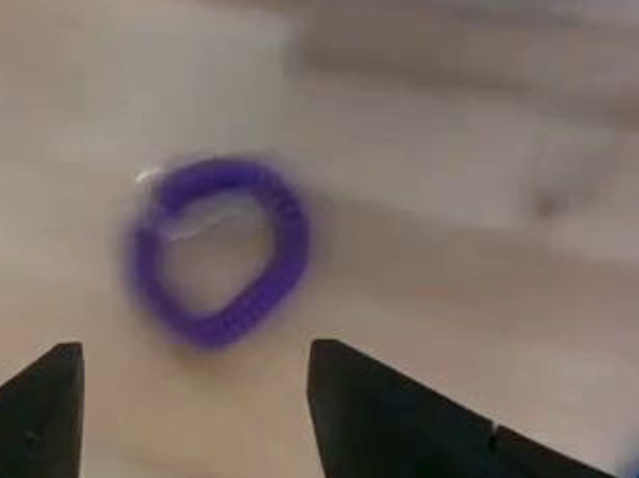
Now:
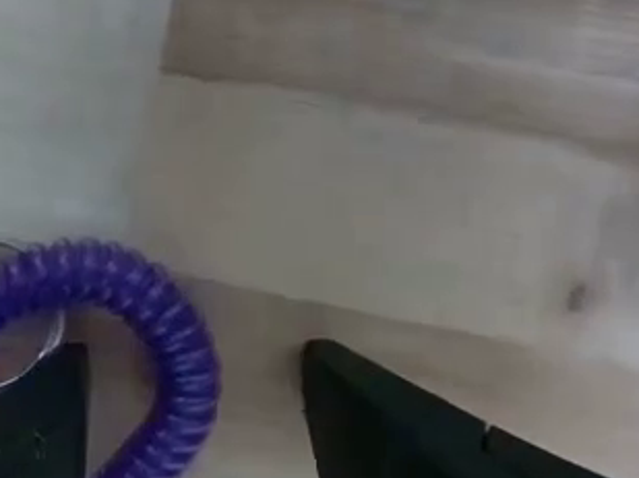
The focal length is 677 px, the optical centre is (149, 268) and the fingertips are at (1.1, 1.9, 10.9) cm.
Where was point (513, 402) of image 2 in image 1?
[503, 273]
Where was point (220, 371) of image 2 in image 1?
[313, 239]
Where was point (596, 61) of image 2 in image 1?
[572, 63]
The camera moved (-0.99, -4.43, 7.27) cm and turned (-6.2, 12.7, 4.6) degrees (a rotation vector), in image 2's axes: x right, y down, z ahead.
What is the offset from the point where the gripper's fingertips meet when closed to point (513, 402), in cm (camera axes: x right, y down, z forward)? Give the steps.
In image 1: (503, 273)
Lens distortion: small
Corrected for the turn = (503, 273) rotated by (6.2, -12.7, -4.6) degrees = (327, 181)
Disparity in y = 181 - 402 = -221 px
Pixels from centre = 181 - 268 = -87 px
Depth = (focal length * move down - pixels from centre * move ahead) / disparity = (677 * (-4.43) - (-87) * 7.27) / (-221) = (-2999.11 - (-632.49)) / (-221) = -2366.62 / (-221) = 10.7 cm
Right of the camera = (x - centre x) * depth / focal length = (513 - 149) * 10.7 / 677 = 5.8 cm
Down from the camera = (y - centre y) * depth / focal length = (402 - 268) * 10.7 / 677 = 2.1 cm
Offset = (right, down, depth) - fingertips = (5.8, 2.1, 10.7) - (1.1, 1.9, 10.9) = (4.7, 0.2, -0.2) cm
Between the fingers? maybe
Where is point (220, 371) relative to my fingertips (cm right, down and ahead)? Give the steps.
In image 1: (313, 239)
Lens distortion: small
Corrected for the turn = (313, 239) rotated by (6.2, -12.7, -4.6) degrees = (155, 160)
Disparity in y = 160 - 371 = -211 px
Pixels from centre = 160 - 268 = -108 px
Depth = (focal length * move down - pixels from centre * move ahead) / disparity = (677 * (-4.43) - (-108) * 7.27) / (-211) = (-2999.11 - (-785.16)) / (-211) = -2213.95 / (-211) = 10.5 cm
Right of the camera = (x - centre x) * depth / focal length = (220 - 149) * 10.5 / 677 = 1.1 cm
Down from the camera = (y - centre y) * depth / focal length = (371 - 268) * 10.5 / 677 = 1.6 cm
Offset = (right, down, depth) - fingertips = (1.1, 1.6, 10.5) - (1.1, 1.9, 10.9) = (0.0, -0.3, -0.4) cm
Between the fingers? yes
